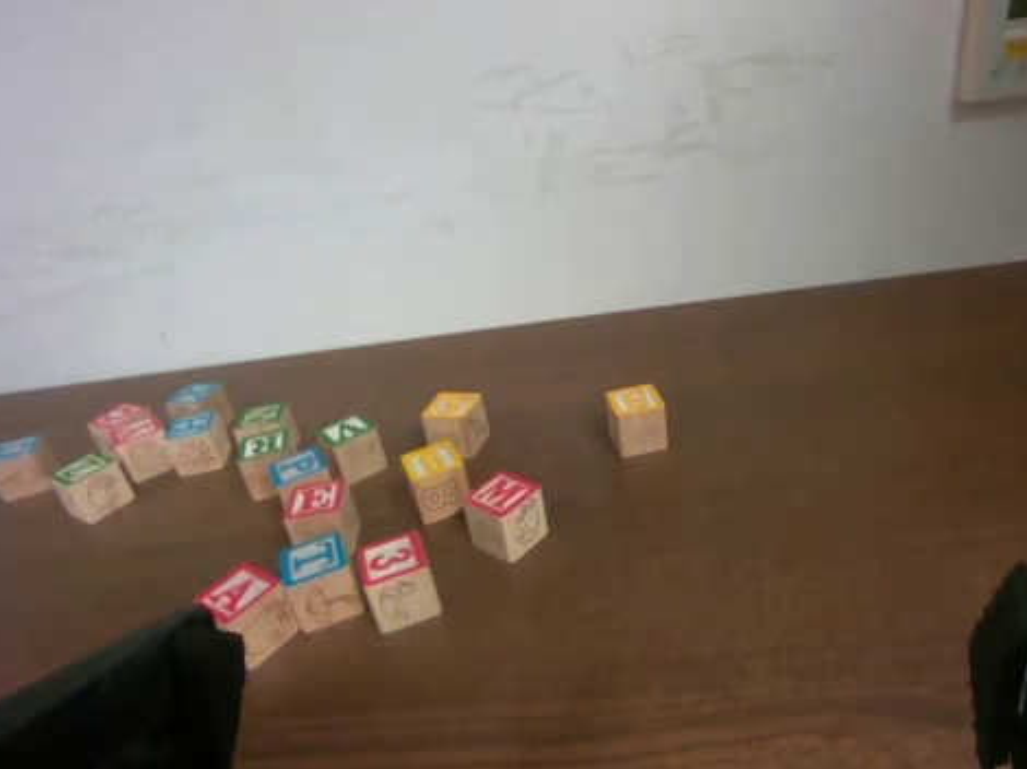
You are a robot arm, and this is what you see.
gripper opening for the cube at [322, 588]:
30 mm.
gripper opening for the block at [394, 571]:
30 mm.
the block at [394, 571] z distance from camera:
326 mm.
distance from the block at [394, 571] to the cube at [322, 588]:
35 mm.
